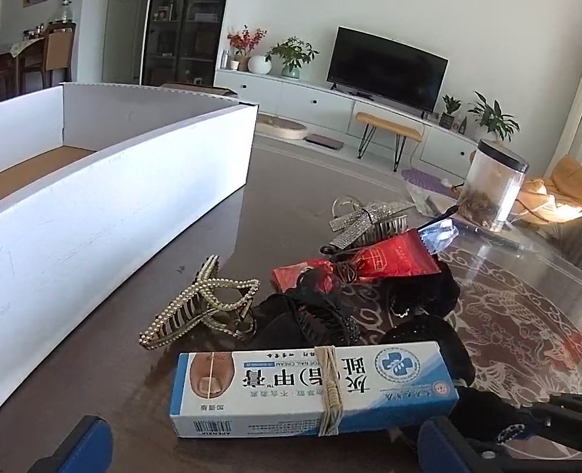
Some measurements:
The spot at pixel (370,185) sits 539 millimeters from the camera.
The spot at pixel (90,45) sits 3535 millimeters from the camera.
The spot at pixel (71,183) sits 164 millimeters from the camera.
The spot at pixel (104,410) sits 156 millimeters from the camera.
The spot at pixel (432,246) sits 307 millimeters from the camera.
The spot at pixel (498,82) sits 2373 millimeters from the camera.
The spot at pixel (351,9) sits 2532 millimeters from the camera.
